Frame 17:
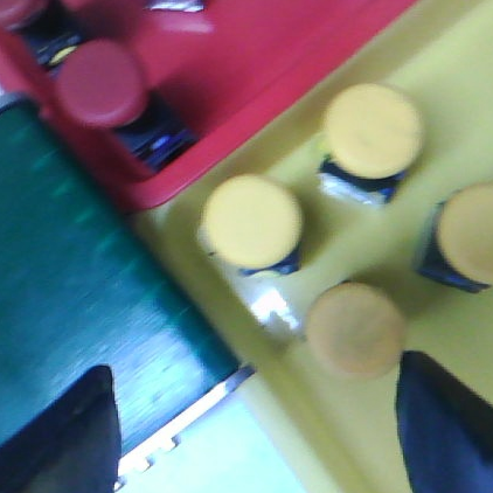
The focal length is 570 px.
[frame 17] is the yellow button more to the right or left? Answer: right
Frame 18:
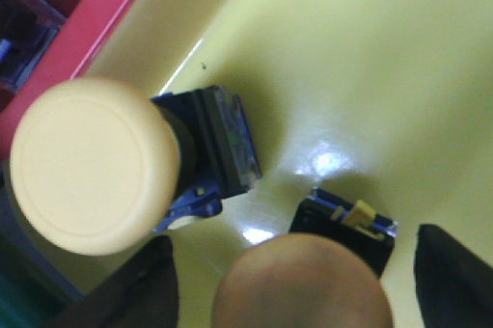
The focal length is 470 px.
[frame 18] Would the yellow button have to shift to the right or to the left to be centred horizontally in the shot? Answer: right
